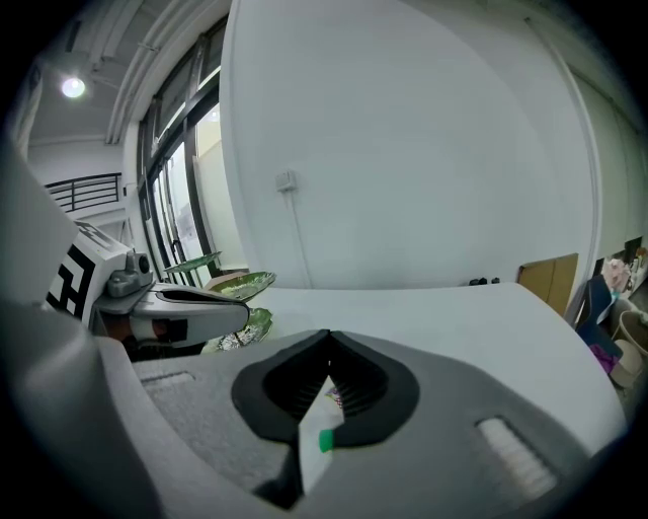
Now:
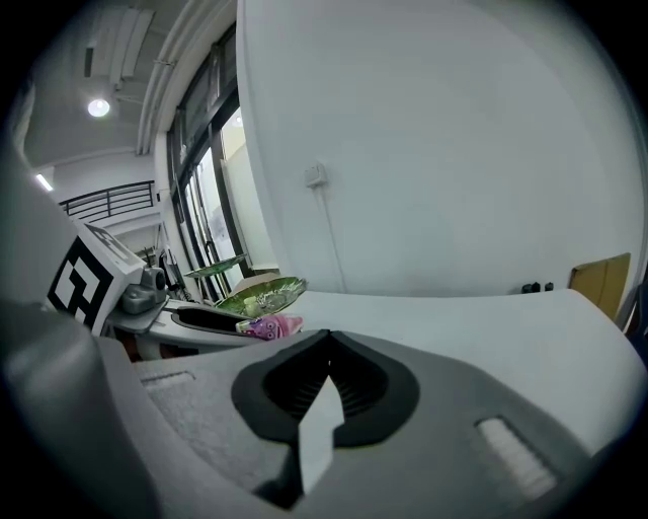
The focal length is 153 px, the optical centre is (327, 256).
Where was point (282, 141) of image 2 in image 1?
[257, 146]
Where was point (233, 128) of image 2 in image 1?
[208, 123]
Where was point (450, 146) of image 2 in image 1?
[405, 161]
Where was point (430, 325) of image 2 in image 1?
[382, 311]
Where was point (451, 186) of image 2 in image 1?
[403, 195]
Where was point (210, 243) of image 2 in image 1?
[176, 242]
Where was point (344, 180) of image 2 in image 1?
[312, 187]
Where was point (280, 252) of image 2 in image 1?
[250, 252]
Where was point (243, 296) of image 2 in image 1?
[218, 288]
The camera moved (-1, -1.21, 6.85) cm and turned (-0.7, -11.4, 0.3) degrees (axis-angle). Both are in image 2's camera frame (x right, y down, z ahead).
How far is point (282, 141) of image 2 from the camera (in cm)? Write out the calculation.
Same point in image 1: (257, 146)
Lens distortion: too large to triangulate
Depth by eye ≈ 61.0 cm
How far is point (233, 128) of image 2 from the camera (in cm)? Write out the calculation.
Same point in image 1: (208, 123)
Lens distortion: too large to triangulate
Depth by eye ≈ 116.8 cm
